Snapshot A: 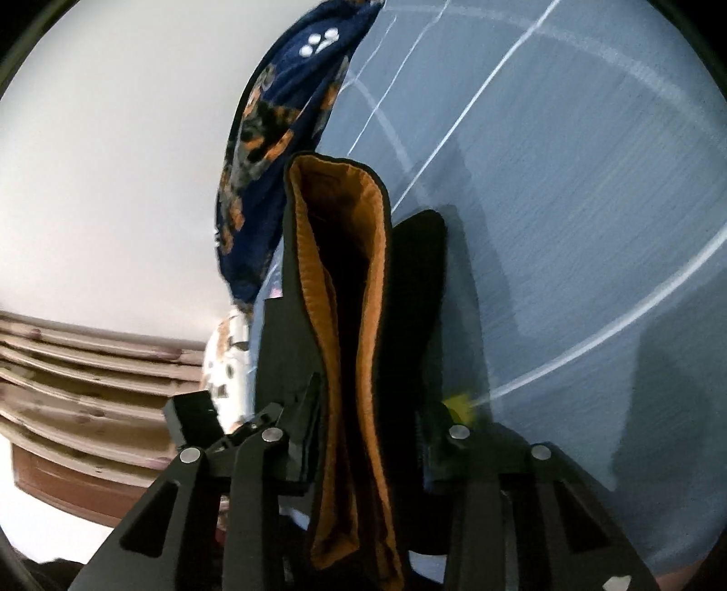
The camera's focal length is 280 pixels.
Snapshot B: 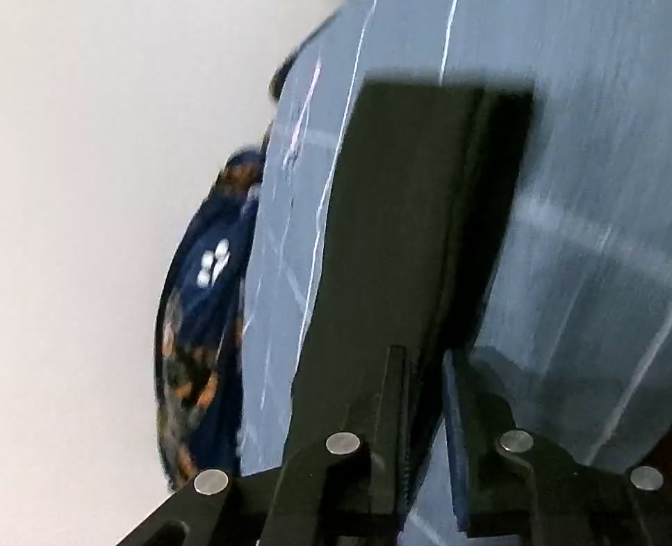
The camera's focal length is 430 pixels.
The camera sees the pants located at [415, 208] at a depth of 0.15 m.
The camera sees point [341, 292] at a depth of 0.21 m.
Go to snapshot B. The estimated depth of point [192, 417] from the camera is 0.64 m.
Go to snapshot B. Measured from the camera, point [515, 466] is 0.07 m away.
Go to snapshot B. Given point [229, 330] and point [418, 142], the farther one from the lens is point [229, 330].
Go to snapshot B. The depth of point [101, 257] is 0.71 m.
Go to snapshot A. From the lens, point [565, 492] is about 0.05 m away.
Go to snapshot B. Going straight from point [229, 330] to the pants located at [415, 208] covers 0.53 m.
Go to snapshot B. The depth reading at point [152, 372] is 0.79 m.
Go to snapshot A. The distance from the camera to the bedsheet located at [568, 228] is 0.07 m.
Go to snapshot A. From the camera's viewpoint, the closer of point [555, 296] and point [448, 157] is point [555, 296].
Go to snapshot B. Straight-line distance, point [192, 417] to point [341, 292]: 0.54 m.
